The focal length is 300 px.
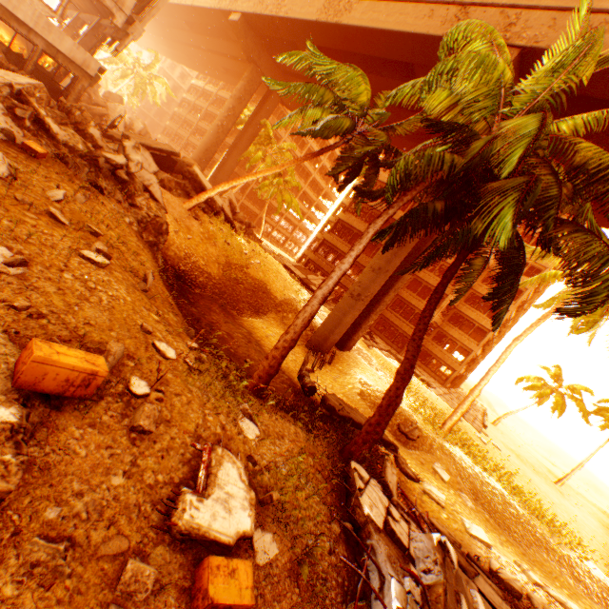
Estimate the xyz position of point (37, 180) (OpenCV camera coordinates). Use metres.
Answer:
(-6.03, -2.81, 6.88)

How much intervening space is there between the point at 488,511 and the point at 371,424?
39.8 feet

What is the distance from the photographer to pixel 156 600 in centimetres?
259

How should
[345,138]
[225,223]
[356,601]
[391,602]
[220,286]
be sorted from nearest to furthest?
[356,601] → [391,602] → [345,138] → [220,286] → [225,223]

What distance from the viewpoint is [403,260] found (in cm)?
2058

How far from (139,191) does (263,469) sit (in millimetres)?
12201

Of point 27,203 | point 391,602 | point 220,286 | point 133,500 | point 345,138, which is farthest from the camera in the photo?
point 220,286

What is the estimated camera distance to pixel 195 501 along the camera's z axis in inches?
128

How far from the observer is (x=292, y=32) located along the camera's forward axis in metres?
23.8

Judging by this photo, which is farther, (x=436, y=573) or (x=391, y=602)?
(x=391, y=602)

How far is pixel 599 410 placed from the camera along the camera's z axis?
33.5m

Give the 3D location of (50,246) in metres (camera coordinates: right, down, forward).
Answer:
(-4.26, -0.97, 5.11)

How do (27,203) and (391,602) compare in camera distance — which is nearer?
(391,602)

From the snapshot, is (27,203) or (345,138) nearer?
(27,203)

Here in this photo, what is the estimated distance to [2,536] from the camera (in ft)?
7.48

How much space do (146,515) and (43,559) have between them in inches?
33.0

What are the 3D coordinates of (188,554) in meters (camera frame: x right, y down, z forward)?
(-1.15, 2.48, 3.03)

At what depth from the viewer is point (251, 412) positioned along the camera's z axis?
536cm

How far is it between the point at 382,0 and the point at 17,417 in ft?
82.4

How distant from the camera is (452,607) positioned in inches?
129

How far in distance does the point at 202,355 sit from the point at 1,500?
4132 millimetres

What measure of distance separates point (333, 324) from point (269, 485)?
1469cm

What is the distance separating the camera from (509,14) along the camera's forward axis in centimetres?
1377
